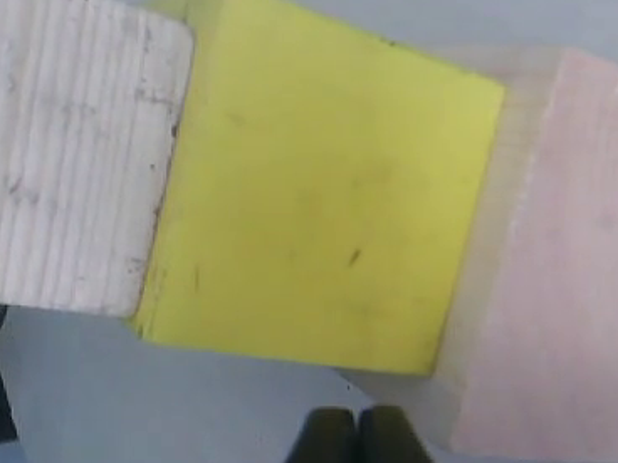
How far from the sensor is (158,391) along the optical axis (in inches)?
19.91

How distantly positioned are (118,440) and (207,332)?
0.45 m

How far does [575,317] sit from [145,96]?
9.2cm

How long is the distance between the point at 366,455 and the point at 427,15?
0.859 ft

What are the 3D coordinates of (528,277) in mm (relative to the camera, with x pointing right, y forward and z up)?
(41, 153, -9)

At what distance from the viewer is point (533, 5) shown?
0.915 ft

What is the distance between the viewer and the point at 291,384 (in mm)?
372

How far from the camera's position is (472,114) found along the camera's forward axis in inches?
5.91

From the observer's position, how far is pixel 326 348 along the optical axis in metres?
0.15

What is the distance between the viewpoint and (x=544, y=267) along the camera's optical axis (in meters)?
0.15

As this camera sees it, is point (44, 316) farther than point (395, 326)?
Yes

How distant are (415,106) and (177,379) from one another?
0.37m

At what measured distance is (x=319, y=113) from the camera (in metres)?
0.14

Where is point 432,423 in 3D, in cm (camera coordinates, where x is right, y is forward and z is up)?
(2.4, 15.8, -3.7)

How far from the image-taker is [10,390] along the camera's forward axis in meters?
0.84

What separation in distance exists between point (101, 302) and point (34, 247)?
1.4 cm

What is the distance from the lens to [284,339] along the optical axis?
143mm

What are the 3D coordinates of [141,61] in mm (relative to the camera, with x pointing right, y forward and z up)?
(-26, 129, 26)

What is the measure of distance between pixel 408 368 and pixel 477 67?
2.39 inches

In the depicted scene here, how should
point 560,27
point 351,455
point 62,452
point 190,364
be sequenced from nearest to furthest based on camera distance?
1. point 351,455
2. point 560,27
3. point 190,364
4. point 62,452

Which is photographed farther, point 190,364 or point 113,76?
point 190,364

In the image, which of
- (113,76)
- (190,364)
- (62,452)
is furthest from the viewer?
(62,452)

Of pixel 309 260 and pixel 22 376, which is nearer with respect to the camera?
pixel 309 260
